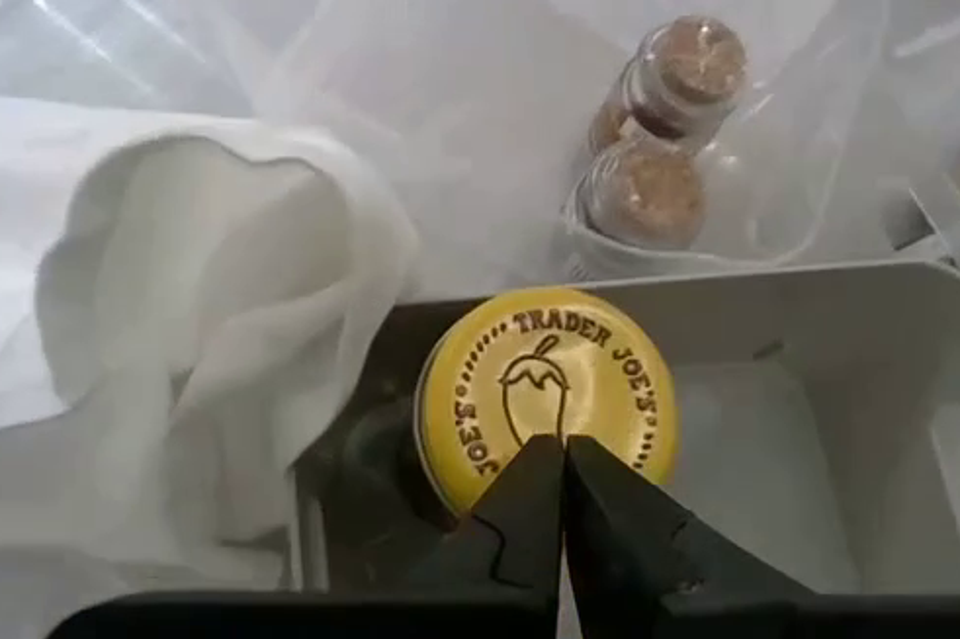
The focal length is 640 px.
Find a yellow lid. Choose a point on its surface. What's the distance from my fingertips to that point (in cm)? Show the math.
Where the fingertips would meet: at (565, 467), depth ≈ 11.0 cm
Yellow lid: at (548, 368), depth ≈ 11.5 cm
Ahead = object depth − fingertip depth = 11.5 − 11.0 = 0.5 cm
Right of the fingertips ≈ -0.3 cm
Down from the fingertips ≈ -1.7 cm
Total distance = √(ahead² + right² + down²) = √(0.5² + (-0.3)² + (-1.7)²) = 1.8 cm
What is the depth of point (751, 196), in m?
0.277
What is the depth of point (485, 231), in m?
0.248
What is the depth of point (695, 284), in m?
0.170
